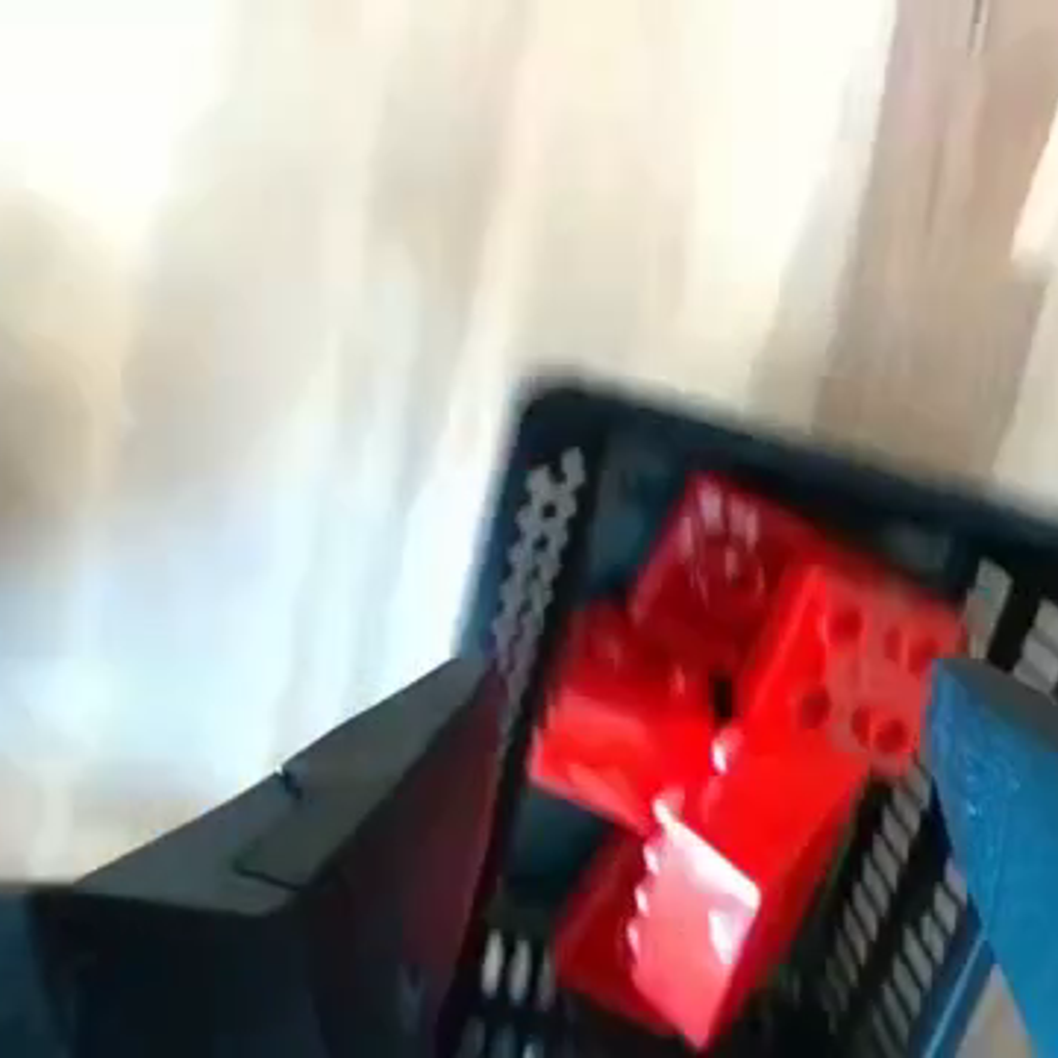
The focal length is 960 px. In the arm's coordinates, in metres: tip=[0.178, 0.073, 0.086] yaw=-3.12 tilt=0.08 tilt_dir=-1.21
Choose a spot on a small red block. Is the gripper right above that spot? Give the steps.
Small red block: pixel (733, 545)
Where the gripper would land: (707, 513)
Error right in the picture ≈ 0.006 m
Error up in the picture ≈ -0.007 m
Picture right, in the arm's axes = (cos(yaw), sin(yaw)) = (cos(-3.12), sin(-3.12)) = (-1.000, -0.022)
Picture up, in the arm's axes = (-sin(yaw), cos(yaw)) = (0.022, -1.000)
Move = error right × picture right + error up × picture up = 0.006 × (-1.000, -0.022) + (-0.007) × (0.022, -1.000) = (-0.006, 0.007) m
Target = tip + move = (0.178, 0.073) + (-0.006, 0.007) = (0.172, 0.080) m
Distance to move = √((-0.006)² + 0.007²) = 0.009 m
Lined up (within 0.02 m)? 0.009 < 0.02, so yes
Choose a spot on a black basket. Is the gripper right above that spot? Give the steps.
Black basket: pixel (1044, 577)
Where the gripper would land: (707, 513)
Error right in the picture ≈ 0.066 m
Error up in the picture ≈ -0.009 m
Picture right, in the arm's axes = (cos(yaw), sin(yaw)) = (cos(-3.12), sin(-3.12)) = (-1.000, -0.022)
Picture up, in the arm's axes = (-sin(yaw), cos(yaw)) = (0.022, -1.000)
Move = error right × picture right + error up × picture up = 0.066 × (-1.000, -0.022) + (-0.009) × (0.022, -1.000) = (-0.066, 0.008) m
Target = tip + move = (0.178, 0.073) + (-0.066, 0.008) = (0.112, 0.081) m
Distance to move = √((-0.066)² + 0.008²) = 0.066 m
Lined up (within 0.02 m)? 0.066 ≥ 0.02, so no
